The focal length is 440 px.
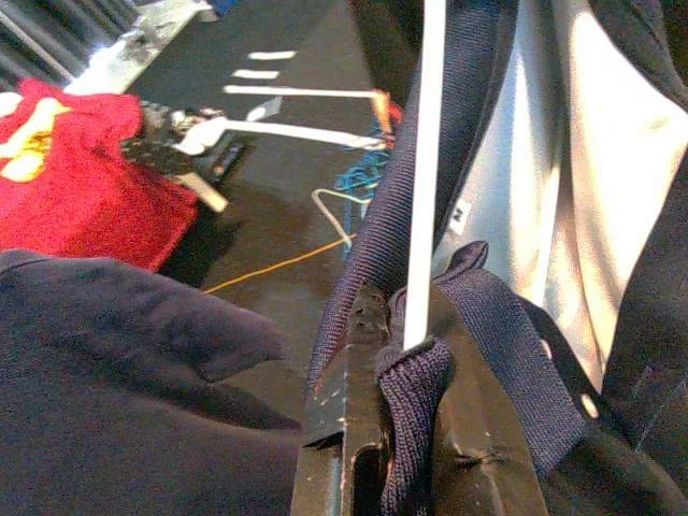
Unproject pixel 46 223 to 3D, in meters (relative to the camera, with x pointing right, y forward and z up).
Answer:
(-0.709, 1.020, 0.081)

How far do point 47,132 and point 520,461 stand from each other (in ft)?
4.427

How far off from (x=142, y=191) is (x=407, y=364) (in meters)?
1.152

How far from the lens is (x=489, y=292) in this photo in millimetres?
104

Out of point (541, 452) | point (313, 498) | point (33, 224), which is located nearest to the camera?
point (313, 498)

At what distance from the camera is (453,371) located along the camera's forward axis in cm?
6.6

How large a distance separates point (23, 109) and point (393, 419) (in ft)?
4.972

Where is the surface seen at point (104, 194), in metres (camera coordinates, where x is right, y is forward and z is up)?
(-0.590, 1.054, 0.155)

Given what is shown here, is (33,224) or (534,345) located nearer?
(534,345)

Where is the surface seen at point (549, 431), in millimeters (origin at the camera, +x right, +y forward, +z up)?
(44, 93, -38)

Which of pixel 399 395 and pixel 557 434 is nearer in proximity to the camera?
pixel 399 395

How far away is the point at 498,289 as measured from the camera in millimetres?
105

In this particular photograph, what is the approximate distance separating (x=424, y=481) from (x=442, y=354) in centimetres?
1.8

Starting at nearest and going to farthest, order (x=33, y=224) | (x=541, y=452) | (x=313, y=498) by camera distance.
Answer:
(x=313, y=498), (x=541, y=452), (x=33, y=224)

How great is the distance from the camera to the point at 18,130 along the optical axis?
3.725ft

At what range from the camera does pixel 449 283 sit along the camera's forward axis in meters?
0.107

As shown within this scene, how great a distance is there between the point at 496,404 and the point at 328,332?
0.161 feet

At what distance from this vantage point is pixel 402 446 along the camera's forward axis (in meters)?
0.060

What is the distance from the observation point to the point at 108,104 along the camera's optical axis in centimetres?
116.9

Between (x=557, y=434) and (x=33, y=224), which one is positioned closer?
(x=557, y=434)

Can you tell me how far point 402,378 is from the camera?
62 millimetres

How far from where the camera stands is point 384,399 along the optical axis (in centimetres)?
6.2

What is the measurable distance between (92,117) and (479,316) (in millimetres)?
1277
